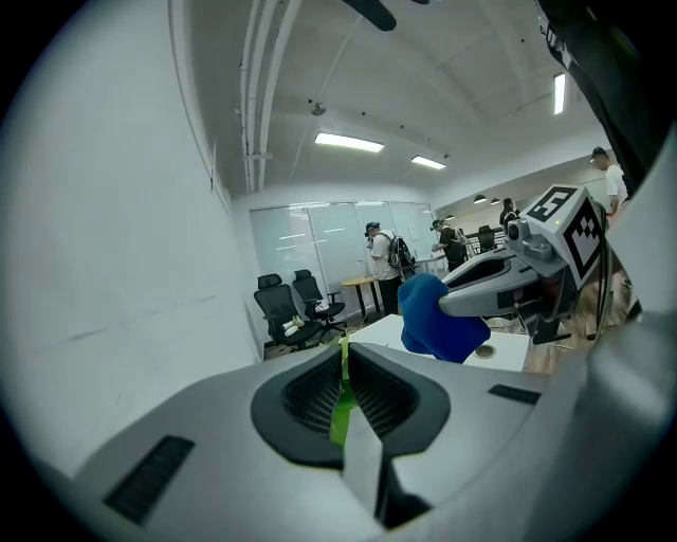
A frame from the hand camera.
Input: What distance is pixel (391, 193) from the camera at?
Output: approximately 400 cm
Input: Pixel (432, 139) is how far from the camera?
Output: approximately 325 cm
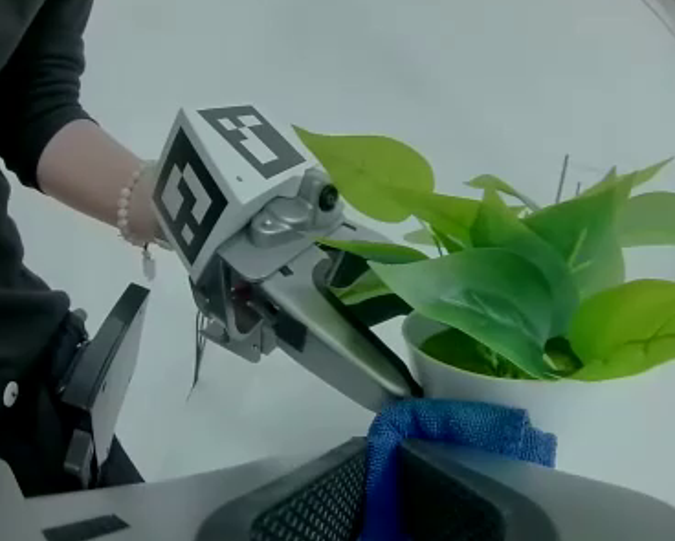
Input: What distance is pixel (316, 127) from the camera at?
Output: approximately 52 cm
Input: Pixel (307, 96) is how far from the camera?
Output: approximately 50 cm
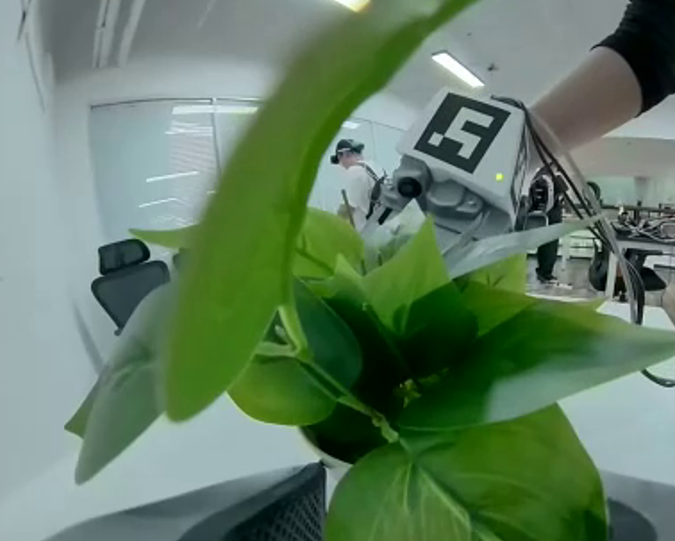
Input: What distance is pixel (208, 174) from the camera at?
Output: approximately 256 cm
Input: Pixel (416, 99) is how far from the camera?
Output: approximately 441 cm
